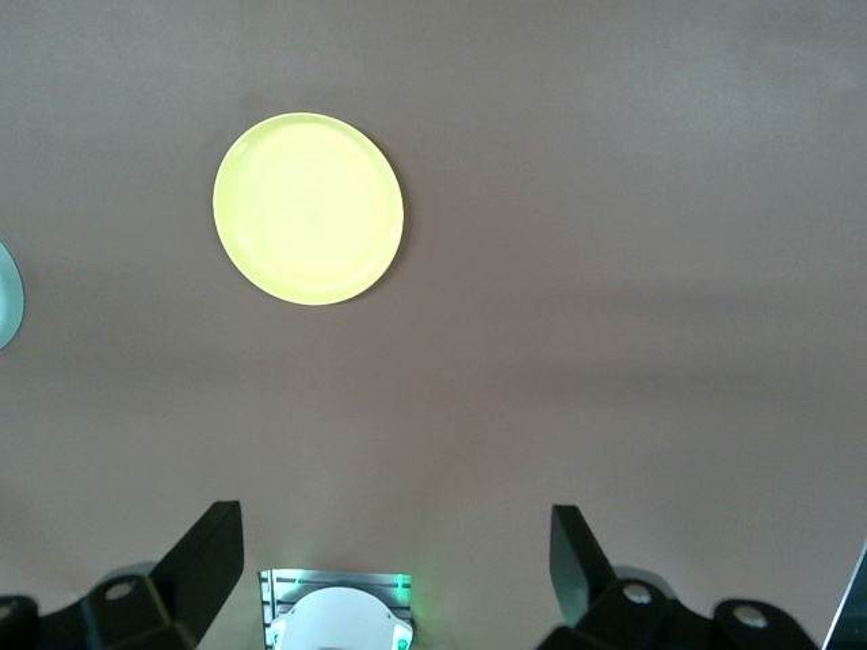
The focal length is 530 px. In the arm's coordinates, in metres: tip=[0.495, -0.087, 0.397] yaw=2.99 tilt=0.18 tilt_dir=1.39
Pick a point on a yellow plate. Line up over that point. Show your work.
Yellow plate: pixel (308, 206)
Where the gripper would land: (424, 271)
Offset right in the image: about -0.115 m
Offset up in the image: about 0.068 m
Image right, in the arm's axes = (cos(yaw), sin(yaw)) = (cos(2.99), sin(2.99)) = (-0.989, 0.151)
Image up, in the arm's axes = (-sin(yaw), cos(yaw)) = (-0.151, -0.989)
Move = offset right * image right + offset up * image up = -0.115 * (-0.989, 0.151) + 0.068 * (-0.151, -0.989) = (0.103, -0.085) m
Goal = tip + move = (0.495, -0.087) + (0.103, -0.085) = (0.598, -0.172) m
Length of the move = sqrt(0.103^2 + (-0.085)^2) = 0.134 m
Lined up to begin with (within 0.02 m)? 0.134 >= 0.02, so no
